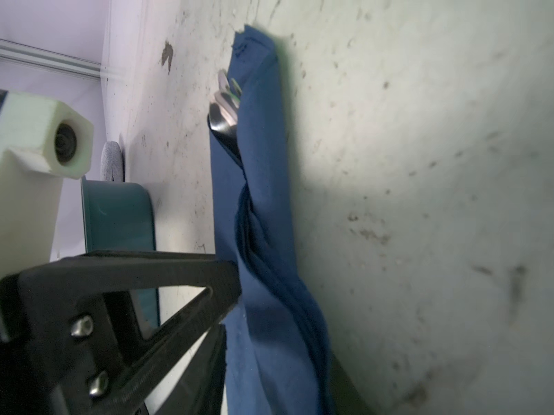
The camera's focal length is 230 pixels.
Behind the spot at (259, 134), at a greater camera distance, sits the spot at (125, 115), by 27.5 centimeters.
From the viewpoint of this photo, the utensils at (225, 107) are 10.2 centimeters away.
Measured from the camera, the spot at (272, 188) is 9.3 centimeters away.
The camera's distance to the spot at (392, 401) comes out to 7.6 centimeters.
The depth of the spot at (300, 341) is 8.4 centimeters.
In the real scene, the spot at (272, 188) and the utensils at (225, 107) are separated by 4.2 centimeters, point to point.
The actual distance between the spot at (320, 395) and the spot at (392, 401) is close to 2.4 centimeters.
